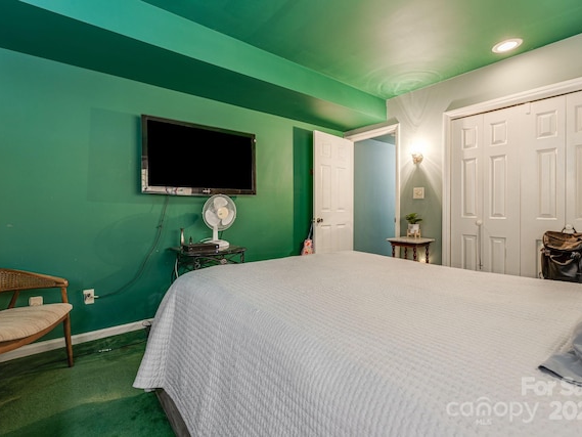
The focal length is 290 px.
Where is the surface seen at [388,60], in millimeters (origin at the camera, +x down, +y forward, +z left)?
(-1542, 2845, -954)

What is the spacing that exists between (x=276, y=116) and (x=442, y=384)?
349 centimetres

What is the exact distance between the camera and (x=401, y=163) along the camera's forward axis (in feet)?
12.1

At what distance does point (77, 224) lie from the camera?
2489mm

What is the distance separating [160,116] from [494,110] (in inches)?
131

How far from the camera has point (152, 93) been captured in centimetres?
281

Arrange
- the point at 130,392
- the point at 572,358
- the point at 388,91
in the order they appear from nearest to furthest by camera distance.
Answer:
the point at 572,358 < the point at 130,392 < the point at 388,91

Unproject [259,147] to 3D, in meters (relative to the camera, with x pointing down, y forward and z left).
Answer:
(-0.85, 3.54, 0.38)

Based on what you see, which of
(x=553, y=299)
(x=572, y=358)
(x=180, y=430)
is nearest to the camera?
(x=572, y=358)

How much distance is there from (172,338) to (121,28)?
2008 millimetres

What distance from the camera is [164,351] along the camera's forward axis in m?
1.53

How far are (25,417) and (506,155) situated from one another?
412cm

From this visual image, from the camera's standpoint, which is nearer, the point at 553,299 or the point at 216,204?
the point at 553,299

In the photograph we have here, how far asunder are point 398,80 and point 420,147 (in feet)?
2.71

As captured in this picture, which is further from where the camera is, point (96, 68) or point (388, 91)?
point (388, 91)

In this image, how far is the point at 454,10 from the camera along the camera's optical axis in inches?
82.9

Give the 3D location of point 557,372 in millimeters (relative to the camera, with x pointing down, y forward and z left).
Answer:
(335, 623, -583)

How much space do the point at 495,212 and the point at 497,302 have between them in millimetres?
2251

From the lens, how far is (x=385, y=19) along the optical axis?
7.31ft

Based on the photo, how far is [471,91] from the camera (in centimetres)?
307

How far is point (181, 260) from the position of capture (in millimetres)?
2925

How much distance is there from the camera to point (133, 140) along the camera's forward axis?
2.73 m

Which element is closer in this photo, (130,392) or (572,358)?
(572,358)
